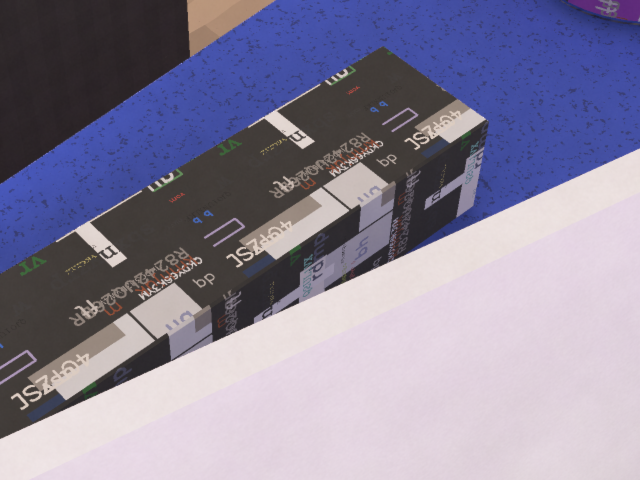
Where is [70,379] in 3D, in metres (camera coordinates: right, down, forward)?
(-0.061, 0.034, 0.311)

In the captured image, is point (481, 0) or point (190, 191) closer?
point (190, 191)

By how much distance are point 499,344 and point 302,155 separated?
0.184m

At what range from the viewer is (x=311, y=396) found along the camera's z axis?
6.57 inches

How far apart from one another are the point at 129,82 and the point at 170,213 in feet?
1.959

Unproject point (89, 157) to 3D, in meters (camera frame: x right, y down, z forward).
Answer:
(-0.076, -0.027, 0.415)

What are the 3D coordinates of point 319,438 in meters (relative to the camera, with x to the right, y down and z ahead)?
(0.000, 0.028, 0.176)

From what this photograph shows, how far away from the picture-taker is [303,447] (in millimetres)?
176

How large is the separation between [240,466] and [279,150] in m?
0.204

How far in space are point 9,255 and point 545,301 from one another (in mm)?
238

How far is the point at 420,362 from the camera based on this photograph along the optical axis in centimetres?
17.7

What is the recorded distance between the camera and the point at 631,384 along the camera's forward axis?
22.8 cm

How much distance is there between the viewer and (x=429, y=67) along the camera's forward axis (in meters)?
0.450

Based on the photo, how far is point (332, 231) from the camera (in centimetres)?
34.9

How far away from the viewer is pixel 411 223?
0.382m

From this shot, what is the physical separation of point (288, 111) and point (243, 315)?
0.225 feet

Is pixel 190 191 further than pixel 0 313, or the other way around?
pixel 190 191

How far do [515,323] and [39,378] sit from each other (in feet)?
0.526

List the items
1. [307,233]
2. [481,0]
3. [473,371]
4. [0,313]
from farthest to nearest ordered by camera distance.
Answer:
[481,0] → [307,233] → [0,313] → [473,371]

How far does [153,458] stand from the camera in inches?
6.14

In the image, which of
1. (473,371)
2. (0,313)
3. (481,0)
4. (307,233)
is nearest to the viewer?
(473,371)

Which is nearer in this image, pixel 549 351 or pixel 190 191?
pixel 549 351

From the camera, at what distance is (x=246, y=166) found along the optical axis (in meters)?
0.361
